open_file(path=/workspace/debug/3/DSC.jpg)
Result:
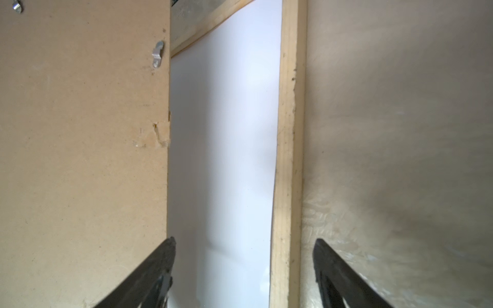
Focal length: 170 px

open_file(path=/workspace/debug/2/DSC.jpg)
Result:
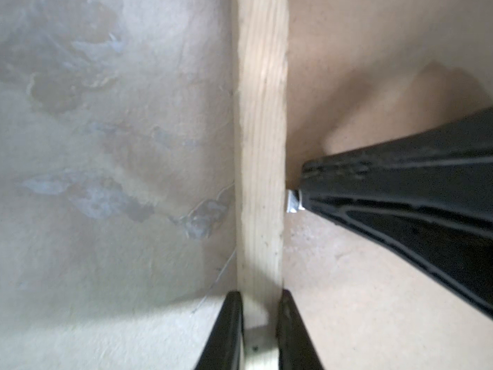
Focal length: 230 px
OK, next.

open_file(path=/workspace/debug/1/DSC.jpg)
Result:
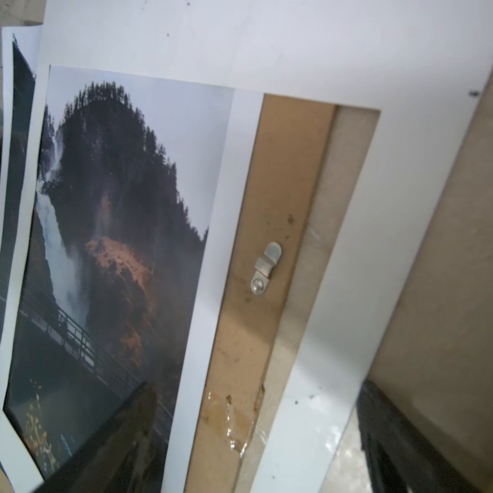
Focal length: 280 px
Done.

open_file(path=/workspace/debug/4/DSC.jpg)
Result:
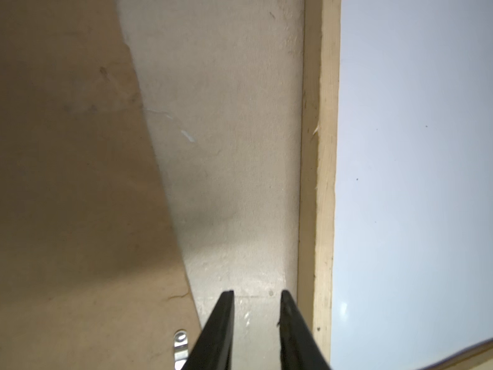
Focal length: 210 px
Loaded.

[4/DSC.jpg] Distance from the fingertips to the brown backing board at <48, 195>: 11 centimeters.
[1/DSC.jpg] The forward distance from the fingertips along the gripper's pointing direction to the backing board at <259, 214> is 5 centimeters.
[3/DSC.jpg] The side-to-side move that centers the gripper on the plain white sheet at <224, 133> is 2 centimeters left.
